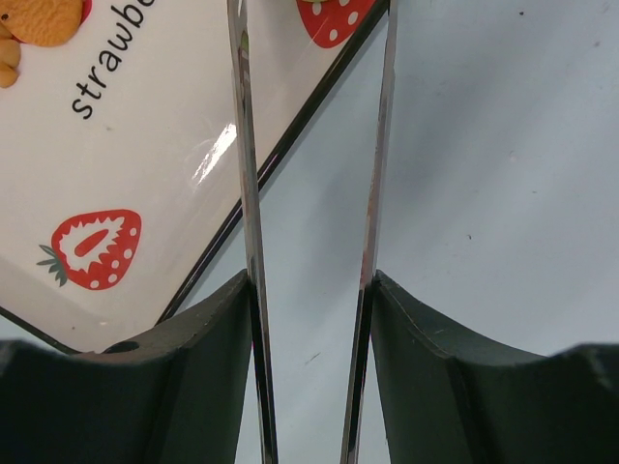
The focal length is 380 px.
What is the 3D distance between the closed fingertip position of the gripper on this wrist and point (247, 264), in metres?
0.07

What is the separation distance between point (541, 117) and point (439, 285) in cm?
10.9

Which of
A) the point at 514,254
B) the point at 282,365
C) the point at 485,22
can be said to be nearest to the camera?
the point at 485,22

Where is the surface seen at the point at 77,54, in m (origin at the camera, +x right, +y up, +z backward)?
(-0.124, 0.095, -0.197)

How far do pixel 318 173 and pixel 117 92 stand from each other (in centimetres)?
11.7

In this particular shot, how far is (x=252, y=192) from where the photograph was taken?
21.2cm

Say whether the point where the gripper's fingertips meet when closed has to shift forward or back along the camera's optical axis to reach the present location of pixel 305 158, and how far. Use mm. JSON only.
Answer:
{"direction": "forward", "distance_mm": 61}

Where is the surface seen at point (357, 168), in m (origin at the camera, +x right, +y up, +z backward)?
(0.024, 0.037, -0.212)

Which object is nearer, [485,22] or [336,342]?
[485,22]

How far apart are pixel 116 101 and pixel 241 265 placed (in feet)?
0.37

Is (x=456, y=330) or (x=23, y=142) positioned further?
(x=23, y=142)

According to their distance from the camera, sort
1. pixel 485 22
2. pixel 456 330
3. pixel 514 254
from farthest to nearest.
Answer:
pixel 514 254
pixel 485 22
pixel 456 330

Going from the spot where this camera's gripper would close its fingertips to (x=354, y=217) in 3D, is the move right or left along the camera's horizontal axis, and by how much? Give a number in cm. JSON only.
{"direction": "right", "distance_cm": 2.5}

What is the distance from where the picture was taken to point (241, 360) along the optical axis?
0.12 metres

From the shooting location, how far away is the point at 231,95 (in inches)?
7.90

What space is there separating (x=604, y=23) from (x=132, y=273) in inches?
11.45

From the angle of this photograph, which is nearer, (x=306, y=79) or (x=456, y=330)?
(x=456, y=330)

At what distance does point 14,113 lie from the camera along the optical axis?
0.20 metres

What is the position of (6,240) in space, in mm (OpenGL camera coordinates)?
(-183, -3, -222)

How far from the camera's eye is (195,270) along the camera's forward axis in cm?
21.0

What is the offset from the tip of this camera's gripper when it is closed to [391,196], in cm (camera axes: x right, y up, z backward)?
(4.5, 3.8, -6.6)

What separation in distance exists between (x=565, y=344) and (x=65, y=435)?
273 millimetres

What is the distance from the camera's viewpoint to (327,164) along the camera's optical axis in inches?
8.33

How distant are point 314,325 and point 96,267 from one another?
0.14 metres

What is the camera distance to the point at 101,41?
19.5 centimetres

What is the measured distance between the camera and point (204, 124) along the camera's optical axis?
0.671 feet

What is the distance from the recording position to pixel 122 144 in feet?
0.68
